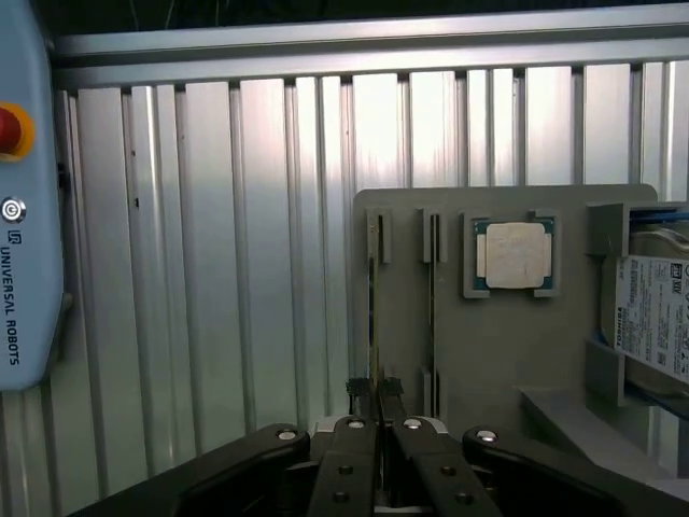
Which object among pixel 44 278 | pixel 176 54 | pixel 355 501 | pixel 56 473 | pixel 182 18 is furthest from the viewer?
pixel 182 18

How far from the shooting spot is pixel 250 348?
1.027 feet

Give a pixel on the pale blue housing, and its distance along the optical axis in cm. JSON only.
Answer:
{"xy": [20, 260], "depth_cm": 27.6}

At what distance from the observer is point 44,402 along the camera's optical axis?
0.32 m

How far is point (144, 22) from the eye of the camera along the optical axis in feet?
3.71

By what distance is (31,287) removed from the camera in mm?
277

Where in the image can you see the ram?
(373, 306)

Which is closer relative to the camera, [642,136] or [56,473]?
[642,136]

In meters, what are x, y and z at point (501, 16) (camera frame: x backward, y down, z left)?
(-0.288, -0.170, -0.109)

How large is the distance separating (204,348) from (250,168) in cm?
13.7

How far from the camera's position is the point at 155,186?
0.31m

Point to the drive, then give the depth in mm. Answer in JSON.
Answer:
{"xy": [654, 317], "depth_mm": 232}

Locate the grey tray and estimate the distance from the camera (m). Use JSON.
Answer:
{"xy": [489, 355], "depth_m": 0.297}

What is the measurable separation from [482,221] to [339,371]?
146mm

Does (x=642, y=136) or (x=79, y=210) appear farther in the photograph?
(x=79, y=210)

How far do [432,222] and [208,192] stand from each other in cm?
16.1

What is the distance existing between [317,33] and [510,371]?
10.73 inches

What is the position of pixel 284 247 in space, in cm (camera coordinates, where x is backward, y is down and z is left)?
(-30.7, -1.2, 4.2)

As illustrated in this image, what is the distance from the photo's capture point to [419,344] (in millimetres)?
298

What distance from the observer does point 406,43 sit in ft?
0.96

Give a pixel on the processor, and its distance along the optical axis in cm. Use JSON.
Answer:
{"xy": [516, 254], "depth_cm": 27.9}

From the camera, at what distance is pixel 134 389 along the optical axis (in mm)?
320
